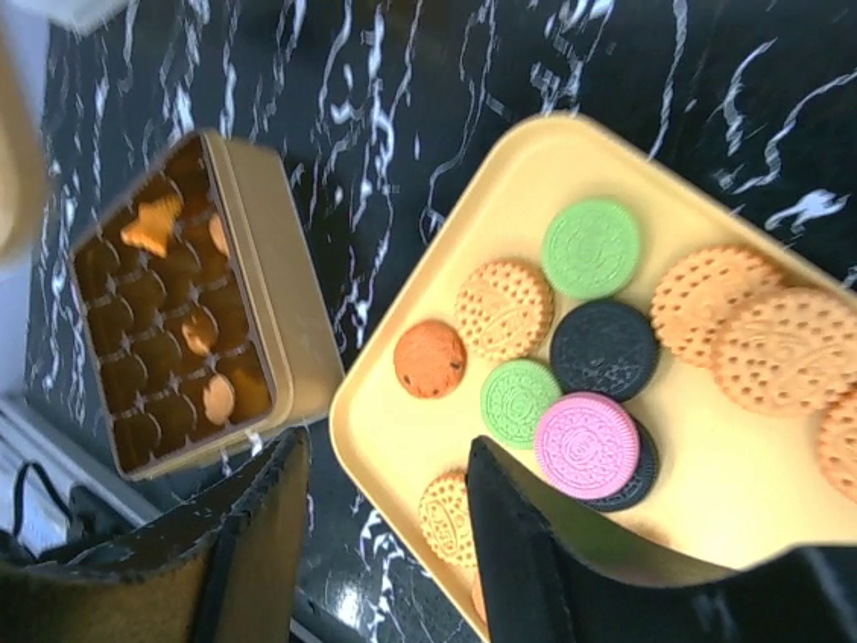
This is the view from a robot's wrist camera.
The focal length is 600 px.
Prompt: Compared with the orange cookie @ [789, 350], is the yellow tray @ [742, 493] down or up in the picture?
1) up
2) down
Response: 2

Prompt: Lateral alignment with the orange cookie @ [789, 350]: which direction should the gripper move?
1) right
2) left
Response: 1

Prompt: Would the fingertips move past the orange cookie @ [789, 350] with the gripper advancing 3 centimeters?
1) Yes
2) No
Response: 2

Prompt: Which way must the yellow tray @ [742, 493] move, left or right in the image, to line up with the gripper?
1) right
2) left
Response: 2

